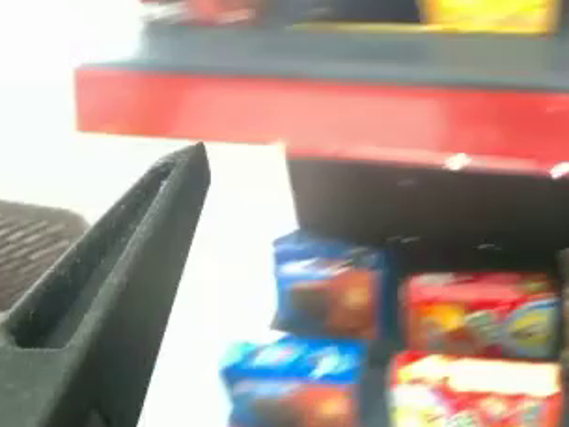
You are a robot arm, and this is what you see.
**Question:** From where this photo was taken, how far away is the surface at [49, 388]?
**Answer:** Approximately 0.080 m.

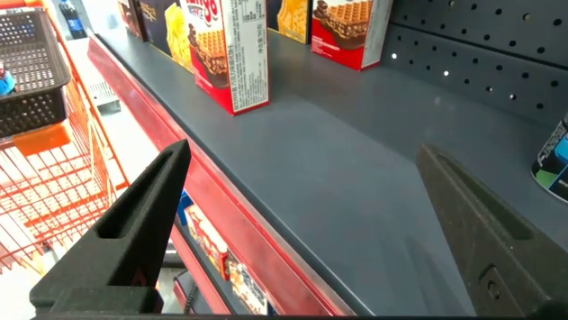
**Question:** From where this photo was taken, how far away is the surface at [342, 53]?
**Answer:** Approximately 0.339 m.

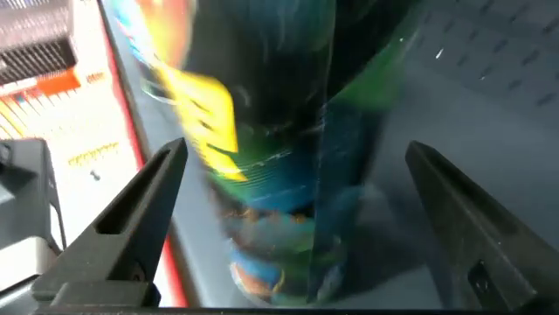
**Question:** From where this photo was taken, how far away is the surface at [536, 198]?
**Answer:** Approximately 0.180 m.

